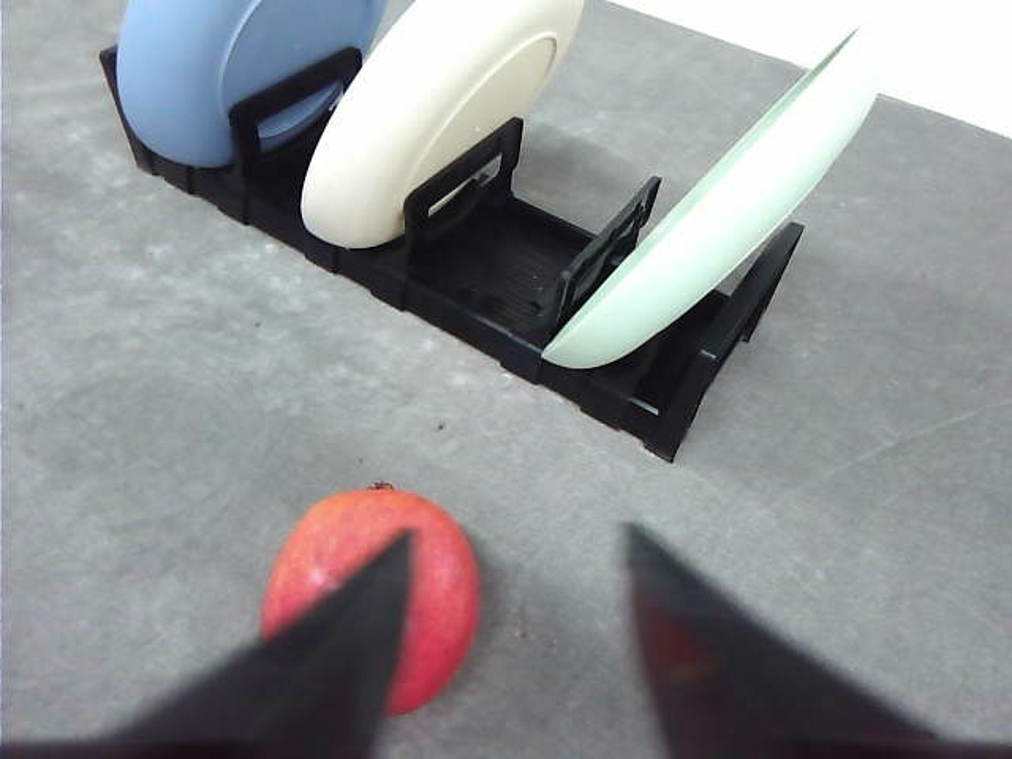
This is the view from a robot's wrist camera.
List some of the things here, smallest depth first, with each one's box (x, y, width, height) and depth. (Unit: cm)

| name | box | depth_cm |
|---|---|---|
| light green plate | [542, 32, 336, 336] | 24.3 |
| red apple | [261, 484, 218, 231] | 24.5 |
| cream plate | [302, 0, 281, 248] | 29.4 |
| blue plate | [117, 0, 269, 168] | 34.9 |
| black dish rack | [100, 47, 703, 413] | 43.7 |

